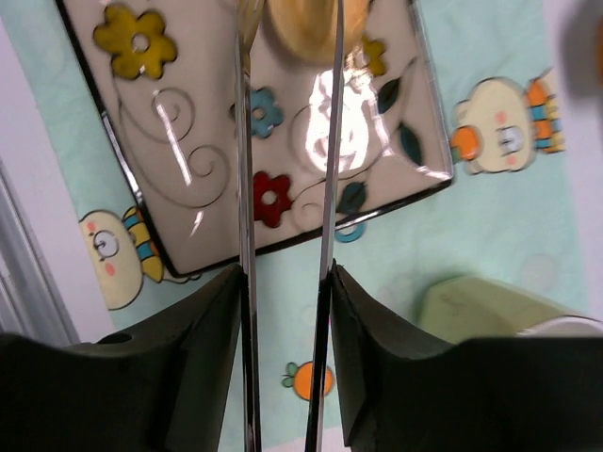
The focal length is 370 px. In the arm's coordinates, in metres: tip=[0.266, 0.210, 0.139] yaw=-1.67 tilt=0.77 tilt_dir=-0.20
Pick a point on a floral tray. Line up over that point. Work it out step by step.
Floral tray: at (155, 56)
Where the gripper would land: (277, 236)
Error right in the image ≈ -0.079 m
Error up in the image ≈ 0.117 m
Image right, in the arm's axes = (cos(yaw), sin(yaw)) = (cos(-1.67), sin(-1.67)) = (-0.099, -0.995)
Image up, in the arm's axes = (-sin(yaw), cos(yaw)) = (0.995, -0.099)
Move = error right × image right + error up × image up = -0.079 × (-0.099, -0.995) + 0.117 × (0.995, -0.099) = (0.124, 0.067) m
Target = tip + move = (0.266, 0.210) + (0.124, 0.067) = (0.390, 0.277) m
Distance to move = √(0.124² + 0.067²) = 0.141 m
Lined up before the move (within 0.02 m)? 0.141 ≥ 0.02, so no
